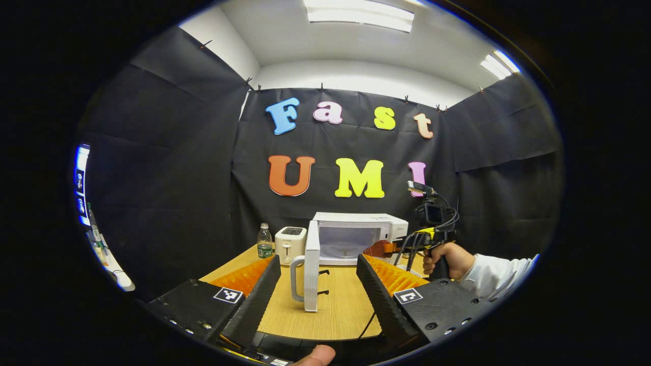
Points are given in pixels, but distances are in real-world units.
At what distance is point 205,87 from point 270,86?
668 millimetres

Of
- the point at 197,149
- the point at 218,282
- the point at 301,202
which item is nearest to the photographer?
the point at 218,282

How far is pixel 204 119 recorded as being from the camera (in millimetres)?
685

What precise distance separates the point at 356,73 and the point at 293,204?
1490 mm

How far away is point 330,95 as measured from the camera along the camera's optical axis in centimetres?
113.6

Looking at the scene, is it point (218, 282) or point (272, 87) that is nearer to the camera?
point (218, 282)

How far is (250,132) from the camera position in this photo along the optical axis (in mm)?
1007

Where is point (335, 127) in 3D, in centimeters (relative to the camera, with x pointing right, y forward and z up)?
(8.9, 110.1, 47.8)

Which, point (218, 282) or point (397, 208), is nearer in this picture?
point (218, 282)

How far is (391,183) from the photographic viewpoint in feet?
3.477

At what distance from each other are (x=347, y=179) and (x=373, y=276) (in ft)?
3.194

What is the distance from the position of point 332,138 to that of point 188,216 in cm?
106.6

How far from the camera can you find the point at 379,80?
121.3 cm

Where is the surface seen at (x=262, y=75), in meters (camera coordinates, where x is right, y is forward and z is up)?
(-0.591, 1.159, 1.218)

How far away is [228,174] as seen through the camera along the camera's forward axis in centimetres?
90.1

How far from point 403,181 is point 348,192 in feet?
1.344

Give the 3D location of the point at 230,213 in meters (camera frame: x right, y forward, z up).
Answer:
(-0.589, 0.902, -0.200)

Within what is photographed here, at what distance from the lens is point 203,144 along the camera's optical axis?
0.708m

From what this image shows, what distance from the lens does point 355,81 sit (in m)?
1.196

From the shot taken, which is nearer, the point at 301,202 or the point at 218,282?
the point at 218,282

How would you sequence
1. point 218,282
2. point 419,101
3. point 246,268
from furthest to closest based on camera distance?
point 419,101
point 246,268
point 218,282

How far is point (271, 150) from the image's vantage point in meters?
1.040

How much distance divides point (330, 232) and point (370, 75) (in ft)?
5.354
